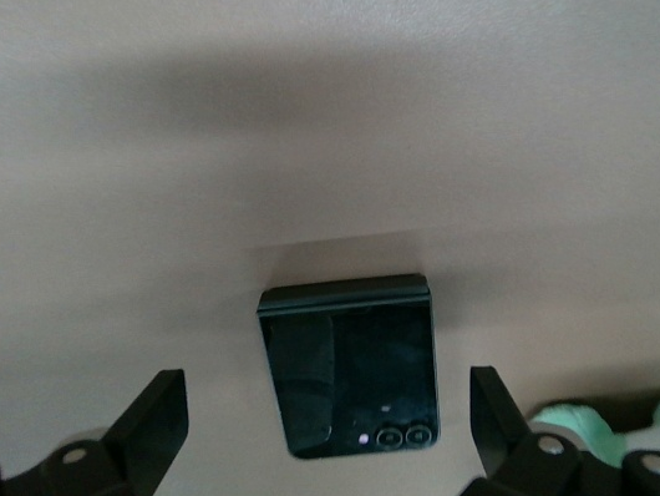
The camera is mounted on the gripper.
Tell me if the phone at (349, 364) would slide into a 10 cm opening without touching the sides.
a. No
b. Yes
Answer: b. Yes
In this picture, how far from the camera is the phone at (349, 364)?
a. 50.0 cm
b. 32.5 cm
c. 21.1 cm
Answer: c. 21.1 cm
